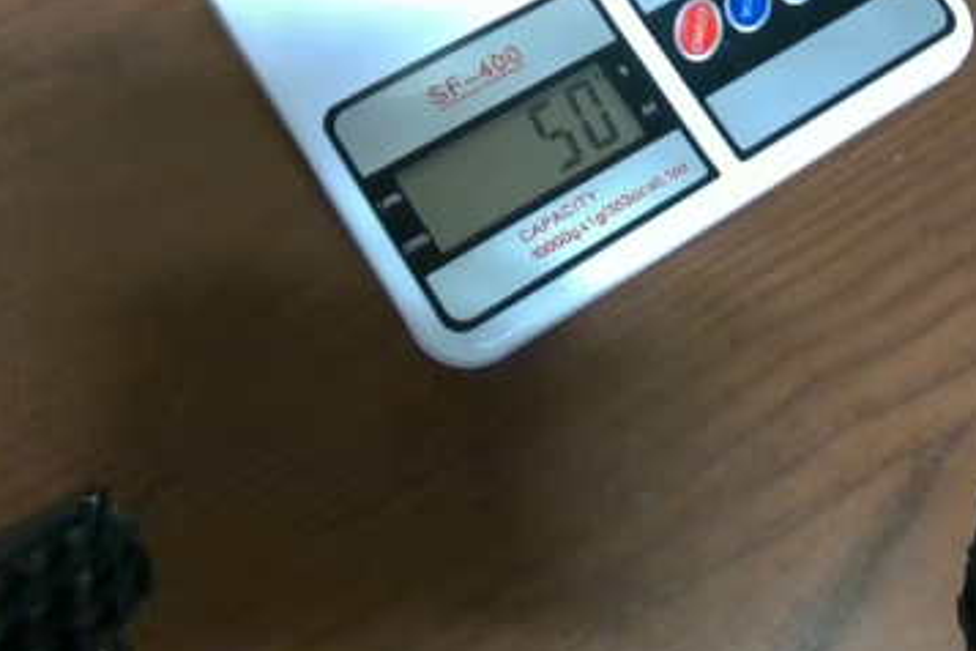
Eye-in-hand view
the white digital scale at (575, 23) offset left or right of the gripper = Right by 0.4 cm
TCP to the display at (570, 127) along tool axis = 11.2 cm
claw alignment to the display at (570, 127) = Right by 0.2 cm, then up by 1.0 cm
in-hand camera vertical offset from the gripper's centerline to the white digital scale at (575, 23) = Up by 2.9 cm
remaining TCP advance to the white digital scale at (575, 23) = 12.8 cm
